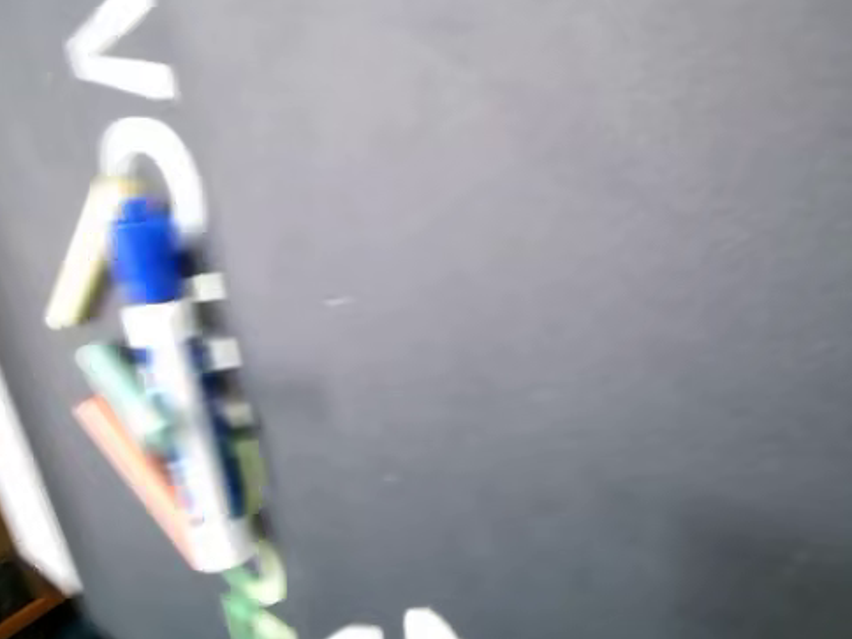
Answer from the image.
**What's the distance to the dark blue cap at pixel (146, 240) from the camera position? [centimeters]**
16 centimeters.

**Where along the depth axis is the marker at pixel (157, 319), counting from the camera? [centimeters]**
17 centimeters.

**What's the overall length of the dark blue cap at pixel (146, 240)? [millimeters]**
28 millimeters.

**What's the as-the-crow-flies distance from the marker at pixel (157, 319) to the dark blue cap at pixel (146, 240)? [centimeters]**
2 centimeters.

